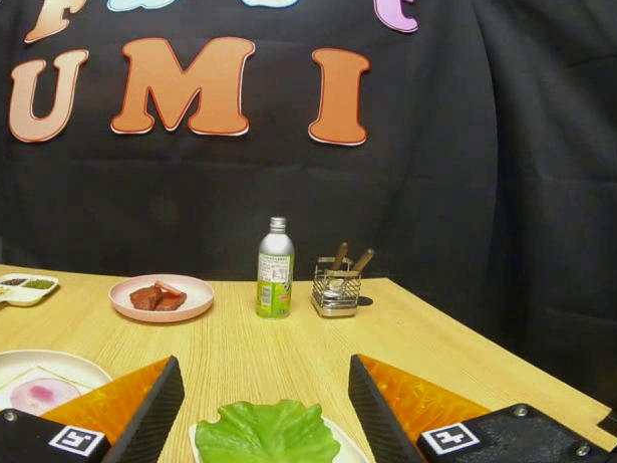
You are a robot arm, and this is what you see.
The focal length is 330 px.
How far into the scene is the point at (148,60), counting from the camera? Use a full sentence.
Answer:
The point at (148,60) is at a depth of 69.5 cm.
Which is closer to where the photo was taken from, the point at (202,306) or the point at (518,265)? Use a full sentence.
Answer:
Weighing the point at (202,306) against the point at (518,265) for camera distance, the nearer is the point at (202,306).
Need to know if the point at (196,294) is further from the camera than the point at (259,400). True or false?
Answer:
True.
Need to know the nearer one: the point at (383,109) or the point at (277,413). Use a full sentence.
Answer:
Looking at the point at (383,109) and the point at (277,413), the camera sits closer to the point at (277,413).
How far do you reckon the point at (202,306) is from the point at (148,60)? Use a full sentence.
Answer:
A string stretched from the point at (202,306) to the point at (148,60) would measure 73.7 cm.
